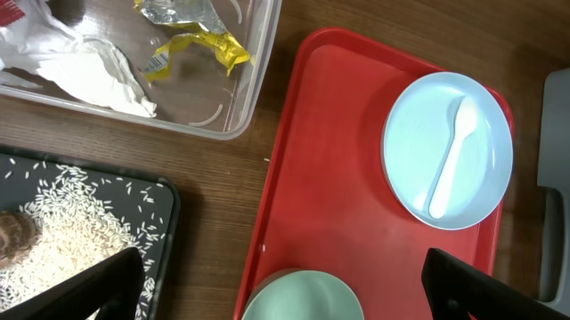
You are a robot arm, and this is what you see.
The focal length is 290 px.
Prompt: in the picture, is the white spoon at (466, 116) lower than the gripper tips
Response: no

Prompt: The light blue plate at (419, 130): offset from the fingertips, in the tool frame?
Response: right 16.0 cm; down 4.6 cm; forward 25.6 cm

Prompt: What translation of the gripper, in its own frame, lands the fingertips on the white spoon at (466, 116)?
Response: right 22.5 cm; down 3.4 cm; forward 27.5 cm

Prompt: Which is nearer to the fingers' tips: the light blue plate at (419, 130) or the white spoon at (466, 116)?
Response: the light blue plate

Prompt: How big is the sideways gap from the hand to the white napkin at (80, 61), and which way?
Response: left 17.0 cm

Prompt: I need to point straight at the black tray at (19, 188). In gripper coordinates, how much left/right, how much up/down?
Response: left 22.6 cm; down 5.6 cm

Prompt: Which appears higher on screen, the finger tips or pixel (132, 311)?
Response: the finger tips

